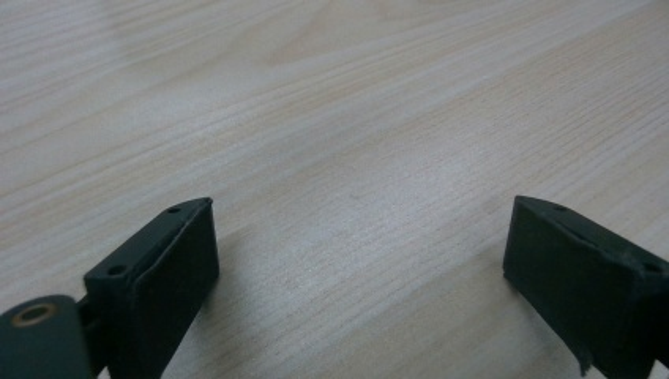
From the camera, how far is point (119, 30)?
150 millimetres

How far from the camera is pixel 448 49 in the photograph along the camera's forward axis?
0.144 m

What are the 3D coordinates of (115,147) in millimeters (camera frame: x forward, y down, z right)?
(119, -14, -76)

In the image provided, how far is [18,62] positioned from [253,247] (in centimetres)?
13.1

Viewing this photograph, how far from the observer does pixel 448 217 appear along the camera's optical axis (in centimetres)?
10.7

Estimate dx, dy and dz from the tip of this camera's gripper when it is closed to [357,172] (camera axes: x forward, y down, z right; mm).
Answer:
(2, -12, -2)

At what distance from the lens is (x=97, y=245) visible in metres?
0.102

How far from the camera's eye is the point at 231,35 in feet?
0.487

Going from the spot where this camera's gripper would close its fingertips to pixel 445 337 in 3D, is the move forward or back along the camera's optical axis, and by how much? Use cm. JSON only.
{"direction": "back", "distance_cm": 2.3}

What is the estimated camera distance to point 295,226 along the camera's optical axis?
10.5cm

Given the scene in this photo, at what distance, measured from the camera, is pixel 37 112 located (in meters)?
0.126

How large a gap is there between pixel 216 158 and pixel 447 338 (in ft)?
0.296

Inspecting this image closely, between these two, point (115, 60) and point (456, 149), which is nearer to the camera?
point (456, 149)

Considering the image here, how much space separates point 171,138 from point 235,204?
3.8cm

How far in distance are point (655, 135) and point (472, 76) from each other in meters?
0.067

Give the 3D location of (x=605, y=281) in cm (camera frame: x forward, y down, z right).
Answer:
(6.0, 1.7, 4.8)

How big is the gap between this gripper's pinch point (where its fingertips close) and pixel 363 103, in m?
0.043

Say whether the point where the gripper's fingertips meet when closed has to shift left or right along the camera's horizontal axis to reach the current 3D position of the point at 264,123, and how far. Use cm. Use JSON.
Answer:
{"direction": "left", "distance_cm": 3.6}

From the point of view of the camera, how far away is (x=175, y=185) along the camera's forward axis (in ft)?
0.368

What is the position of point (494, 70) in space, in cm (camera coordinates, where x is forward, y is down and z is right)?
(13.9, -4.8, 6.6)

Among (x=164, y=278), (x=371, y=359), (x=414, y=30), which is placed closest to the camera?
(x=164, y=278)

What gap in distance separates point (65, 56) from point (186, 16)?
0.172 ft

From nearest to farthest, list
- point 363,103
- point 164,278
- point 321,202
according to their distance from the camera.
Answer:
point 164,278 < point 321,202 < point 363,103

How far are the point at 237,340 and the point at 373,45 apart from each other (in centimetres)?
12.4

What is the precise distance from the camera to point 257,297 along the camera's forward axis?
95 mm

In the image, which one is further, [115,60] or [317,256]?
[115,60]

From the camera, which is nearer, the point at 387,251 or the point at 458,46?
the point at 387,251
